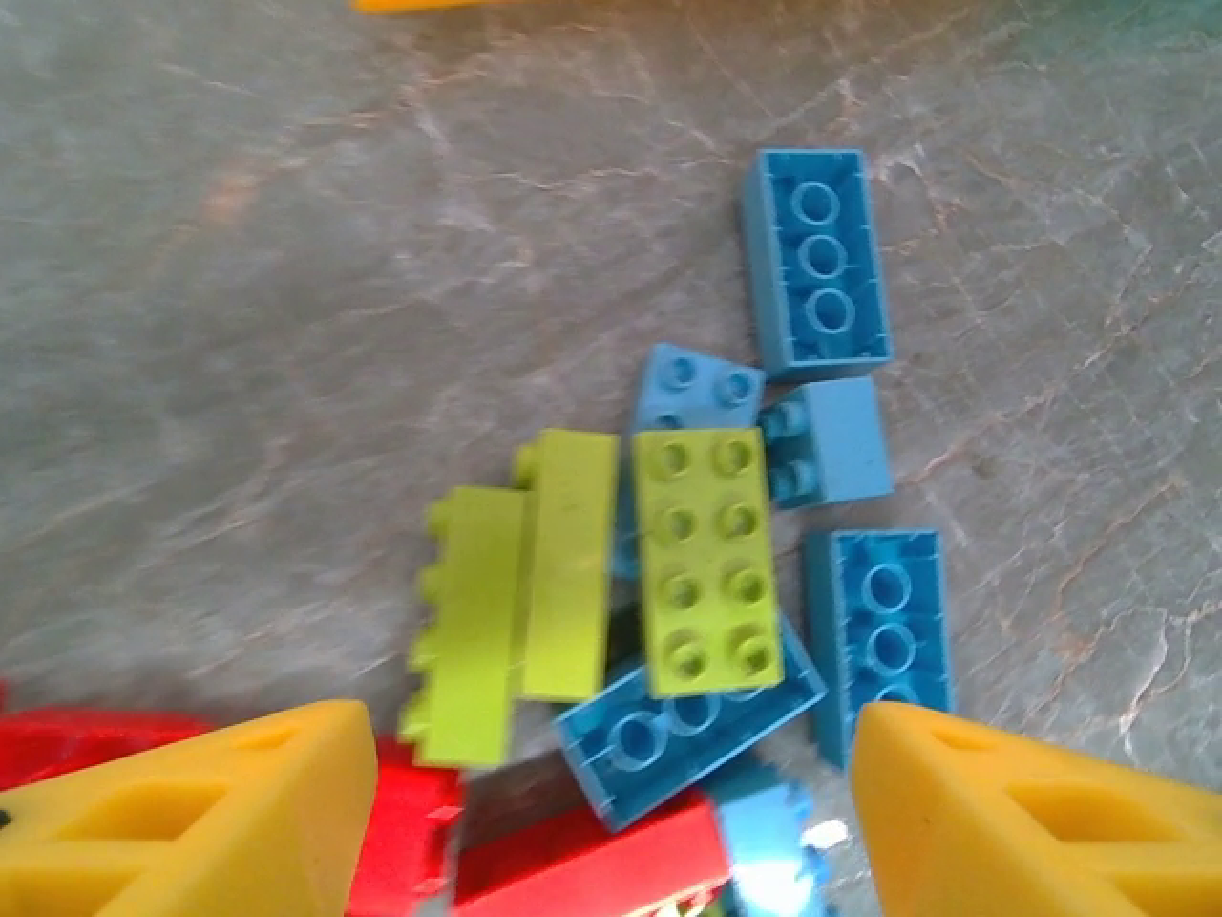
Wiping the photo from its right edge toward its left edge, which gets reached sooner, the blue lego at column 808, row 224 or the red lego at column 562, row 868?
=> The blue lego.
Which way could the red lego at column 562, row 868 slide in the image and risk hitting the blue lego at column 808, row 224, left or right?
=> Right.
